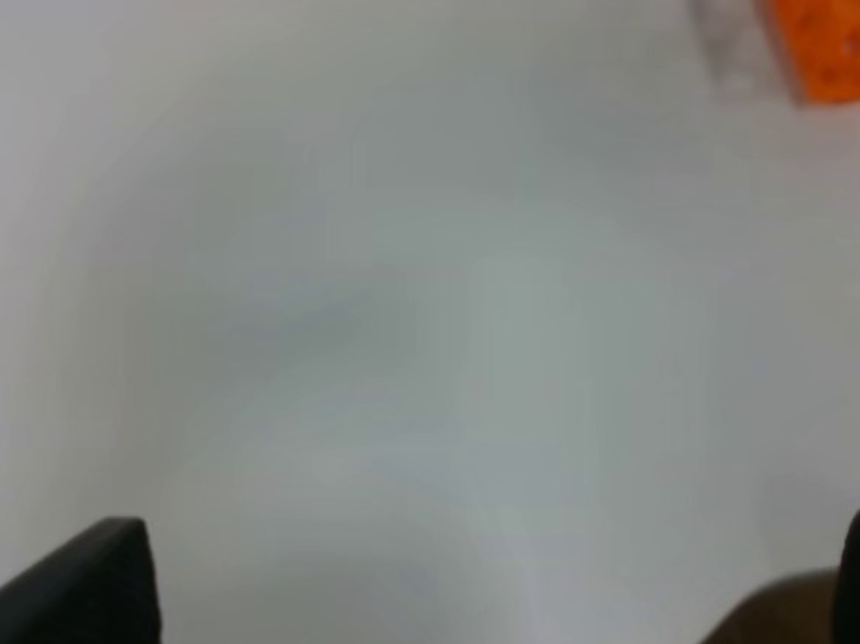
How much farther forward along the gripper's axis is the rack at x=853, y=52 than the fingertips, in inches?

The rack at x=853, y=52 is 14.4 inches ahead.

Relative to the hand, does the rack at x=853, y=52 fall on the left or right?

The rack at x=853, y=52? right.

